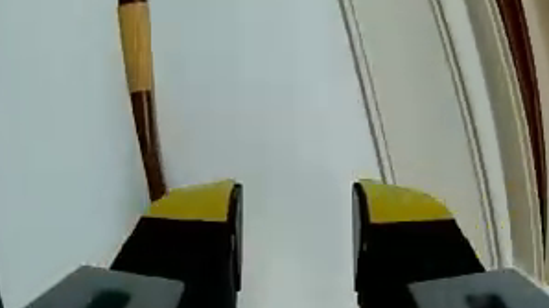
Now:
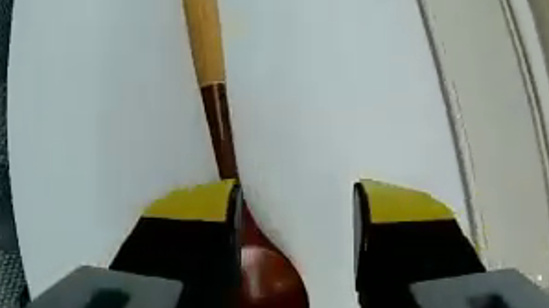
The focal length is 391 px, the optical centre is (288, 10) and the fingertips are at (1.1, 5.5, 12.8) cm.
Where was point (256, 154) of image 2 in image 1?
[181, 156]
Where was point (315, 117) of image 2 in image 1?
[237, 123]
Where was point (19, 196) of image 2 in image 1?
out of view
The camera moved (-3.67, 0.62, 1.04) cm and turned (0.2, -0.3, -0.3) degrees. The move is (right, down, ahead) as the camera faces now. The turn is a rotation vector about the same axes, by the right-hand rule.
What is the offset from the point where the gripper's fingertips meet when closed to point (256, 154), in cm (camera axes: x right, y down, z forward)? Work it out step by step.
Same point in image 1: (181, 156)
Lens distortion: too large to triangulate
Estimated depth: about 16.3 cm
Right of the camera: about -1.4 cm
Down from the camera: about 6.3 cm
From the fingertips = (right, down, depth) - fingertips = (-1.4, 6.3, 16.3) - (1.1, 5.5, 12.8) = (-2.5, 0.8, 3.5) cm
Would the fingertips close on that exact spot? no
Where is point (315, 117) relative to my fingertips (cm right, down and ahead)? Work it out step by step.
Same point in image 1: (237, 123)
Lens distortion: small
Corrected for the turn = (237, 123) rotated by (-0.2, 0.3, 0.3) degrees = (238, 124)
Shift in x = 238 - 315 = -77 px
Pixels from centre = 238 - 288 = -50 px
Depth = (focal length * move right - pixels from centre * move ahead) / shift = (391 * (-3.67) - (-50) * 1.04) / (-77) = (-1434.97 - (-52)) / (-77) = -1382.97 / (-77) = 18.0 cm
Right of the camera = (x - centre x) * depth / focal length = (315 - 288) * 18.0 / 391 = 1.2 cm
Down from the camera = (y - centre y) * depth / focal length = (117 - 10) * 18.0 / 391 = 4.9 cm
From the fingertips = (right, down, depth) - fingertips = (1.2, 4.9, 18.0) - (1.1, 5.5, 12.8) = (0.1, -0.6, 5.2) cm
Would the fingertips close on that exact spot? no
